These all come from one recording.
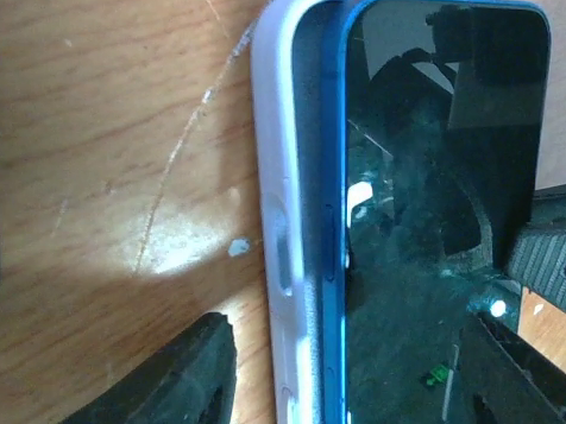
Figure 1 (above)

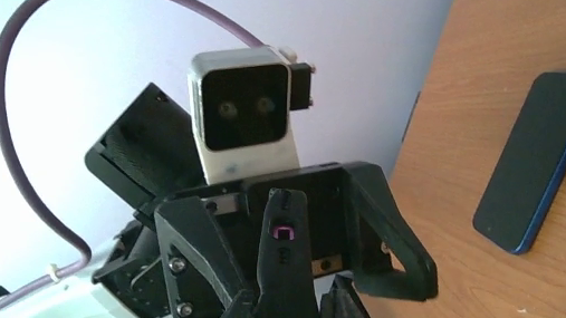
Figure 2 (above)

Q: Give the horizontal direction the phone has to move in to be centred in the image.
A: left
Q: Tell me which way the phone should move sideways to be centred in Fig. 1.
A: left
